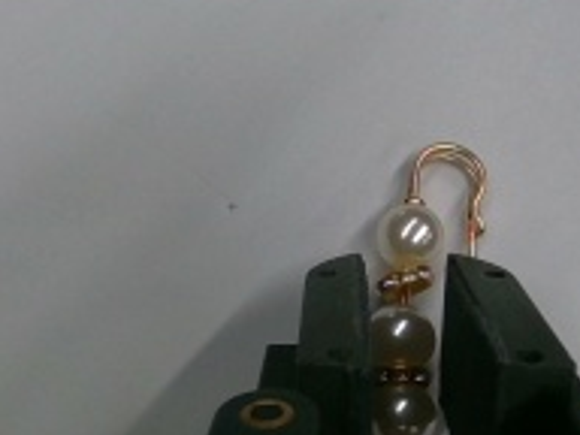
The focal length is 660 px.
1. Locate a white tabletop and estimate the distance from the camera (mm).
<7, 101>, 133 millimeters
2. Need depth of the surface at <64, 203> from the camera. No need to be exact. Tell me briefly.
Somewhere near 125 millimeters.
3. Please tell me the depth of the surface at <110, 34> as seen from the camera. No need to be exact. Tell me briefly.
138 millimeters.
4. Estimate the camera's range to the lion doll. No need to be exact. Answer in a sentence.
I can't spot any lion doll.
